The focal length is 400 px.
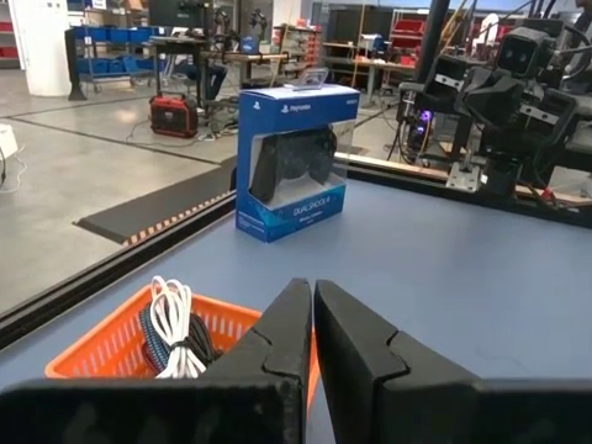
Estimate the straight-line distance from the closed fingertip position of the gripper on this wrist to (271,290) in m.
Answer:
0.344

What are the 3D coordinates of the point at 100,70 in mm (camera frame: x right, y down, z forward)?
(-2692, -2079, 5364)

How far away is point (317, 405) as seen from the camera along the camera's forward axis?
29.0 centimetres

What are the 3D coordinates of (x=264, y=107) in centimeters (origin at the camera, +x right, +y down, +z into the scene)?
(-3.9, -13.8, 48.4)

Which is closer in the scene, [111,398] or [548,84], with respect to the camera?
[111,398]

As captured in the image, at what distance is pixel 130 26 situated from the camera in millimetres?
4889

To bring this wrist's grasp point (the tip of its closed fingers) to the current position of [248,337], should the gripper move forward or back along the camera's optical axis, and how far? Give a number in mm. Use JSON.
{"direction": "back", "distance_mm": 40}

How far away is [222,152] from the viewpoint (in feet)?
14.050

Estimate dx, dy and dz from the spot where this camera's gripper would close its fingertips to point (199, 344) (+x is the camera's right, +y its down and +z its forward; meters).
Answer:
(-0.080, 0.075, 0.197)

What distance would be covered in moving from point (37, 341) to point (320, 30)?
5221 millimetres

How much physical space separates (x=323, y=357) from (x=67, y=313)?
34.7 centimetres

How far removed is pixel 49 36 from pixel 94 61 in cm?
68.9

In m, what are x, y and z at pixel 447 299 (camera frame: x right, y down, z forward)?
(0.173, 0.089, 0.465)

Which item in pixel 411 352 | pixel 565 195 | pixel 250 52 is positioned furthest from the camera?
pixel 250 52

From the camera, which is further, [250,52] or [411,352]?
[250,52]

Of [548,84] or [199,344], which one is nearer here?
[199,344]

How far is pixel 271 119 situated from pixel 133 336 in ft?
0.964

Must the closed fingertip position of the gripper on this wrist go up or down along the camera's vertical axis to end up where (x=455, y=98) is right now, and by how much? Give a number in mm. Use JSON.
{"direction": "up", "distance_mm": 193}

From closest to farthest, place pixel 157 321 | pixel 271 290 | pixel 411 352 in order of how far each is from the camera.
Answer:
pixel 411 352 < pixel 157 321 < pixel 271 290

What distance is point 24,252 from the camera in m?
2.400

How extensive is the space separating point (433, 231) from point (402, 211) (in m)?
0.080

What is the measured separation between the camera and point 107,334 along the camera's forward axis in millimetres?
275

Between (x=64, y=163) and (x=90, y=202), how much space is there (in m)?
1.065

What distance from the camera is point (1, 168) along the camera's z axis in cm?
360.3

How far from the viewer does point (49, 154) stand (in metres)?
3.968

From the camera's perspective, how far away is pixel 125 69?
5.338 meters

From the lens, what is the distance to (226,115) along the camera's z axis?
509.6cm
